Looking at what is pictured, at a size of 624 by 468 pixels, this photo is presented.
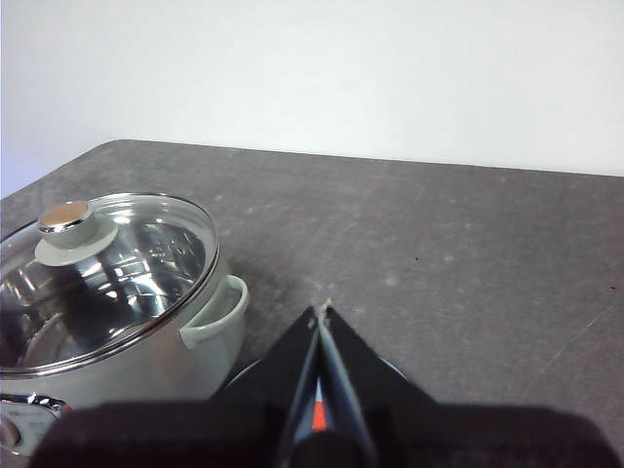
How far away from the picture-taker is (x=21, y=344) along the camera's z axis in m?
0.420

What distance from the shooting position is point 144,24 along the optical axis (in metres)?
0.847

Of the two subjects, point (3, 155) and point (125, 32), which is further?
point (3, 155)

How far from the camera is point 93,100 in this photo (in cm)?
98.8

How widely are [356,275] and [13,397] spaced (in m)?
0.372

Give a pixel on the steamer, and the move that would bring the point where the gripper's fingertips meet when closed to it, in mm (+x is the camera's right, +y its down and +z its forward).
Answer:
(116, 322), offset (-224, 73, 354)

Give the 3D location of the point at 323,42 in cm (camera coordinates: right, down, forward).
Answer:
(0.6, -32.7, 75.7)

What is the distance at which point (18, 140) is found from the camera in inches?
44.32

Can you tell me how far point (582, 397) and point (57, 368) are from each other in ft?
1.429

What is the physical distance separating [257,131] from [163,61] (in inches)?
9.00

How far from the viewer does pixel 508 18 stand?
64.1 centimetres

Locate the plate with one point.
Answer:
(392,366)

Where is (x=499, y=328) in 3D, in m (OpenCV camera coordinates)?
(0.193, 0.102, 0.474)

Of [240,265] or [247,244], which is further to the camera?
[247,244]

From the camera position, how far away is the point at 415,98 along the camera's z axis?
75.6cm

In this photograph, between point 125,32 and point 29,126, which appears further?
point 29,126

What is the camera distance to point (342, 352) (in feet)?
0.322

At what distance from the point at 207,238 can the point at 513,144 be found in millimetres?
556

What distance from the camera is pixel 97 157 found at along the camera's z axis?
956 mm
